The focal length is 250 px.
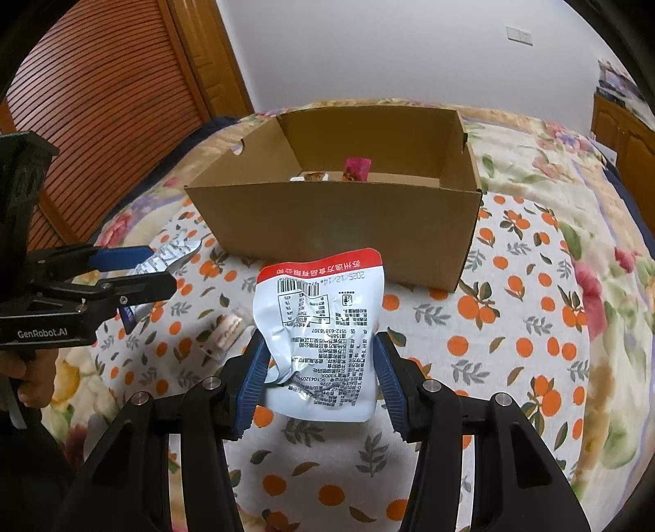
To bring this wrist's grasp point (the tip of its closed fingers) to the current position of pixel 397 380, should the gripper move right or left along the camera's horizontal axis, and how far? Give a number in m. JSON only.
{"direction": "right", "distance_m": 0.026}

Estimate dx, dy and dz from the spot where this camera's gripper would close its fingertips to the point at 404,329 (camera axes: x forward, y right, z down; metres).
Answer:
(0.095, 0.078, 0.018)

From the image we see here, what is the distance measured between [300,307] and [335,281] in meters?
0.02

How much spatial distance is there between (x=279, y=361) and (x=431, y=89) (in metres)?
1.74

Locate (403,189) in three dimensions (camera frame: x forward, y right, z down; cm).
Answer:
(16.5, 5.8, -5.8)

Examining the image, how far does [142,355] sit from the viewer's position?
261 mm

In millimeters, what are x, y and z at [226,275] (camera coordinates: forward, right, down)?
(323, -127, 5)

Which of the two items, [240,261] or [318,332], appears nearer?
[318,332]

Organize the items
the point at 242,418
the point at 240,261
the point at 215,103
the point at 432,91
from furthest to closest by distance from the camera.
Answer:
the point at 215,103, the point at 432,91, the point at 240,261, the point at 242,418

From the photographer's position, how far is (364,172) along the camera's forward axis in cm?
30.1

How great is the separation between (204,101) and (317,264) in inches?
40.78

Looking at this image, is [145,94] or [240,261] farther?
[145,94]

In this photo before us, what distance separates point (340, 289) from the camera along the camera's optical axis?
119mm

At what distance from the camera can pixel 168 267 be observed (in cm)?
15.3

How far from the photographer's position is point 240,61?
1.36m

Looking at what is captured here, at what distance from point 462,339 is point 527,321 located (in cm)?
8.2

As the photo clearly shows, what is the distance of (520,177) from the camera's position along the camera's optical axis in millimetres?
369

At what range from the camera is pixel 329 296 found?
117 mm

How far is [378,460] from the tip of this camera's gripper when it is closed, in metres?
0.12

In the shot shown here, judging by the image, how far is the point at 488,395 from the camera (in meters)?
0.16

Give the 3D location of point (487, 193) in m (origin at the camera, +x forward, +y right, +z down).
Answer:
(0.322, 0.264, -0.123)

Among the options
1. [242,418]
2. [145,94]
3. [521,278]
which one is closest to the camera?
[242,418]

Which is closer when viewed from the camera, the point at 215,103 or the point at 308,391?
the point at 308,391

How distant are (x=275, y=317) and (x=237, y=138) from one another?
2.696 feet

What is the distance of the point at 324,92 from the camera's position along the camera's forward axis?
144.7 centimetres

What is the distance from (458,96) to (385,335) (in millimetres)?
1728

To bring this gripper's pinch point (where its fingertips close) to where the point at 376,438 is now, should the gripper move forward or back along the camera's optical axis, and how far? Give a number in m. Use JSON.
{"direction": "forward", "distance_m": 0.037}
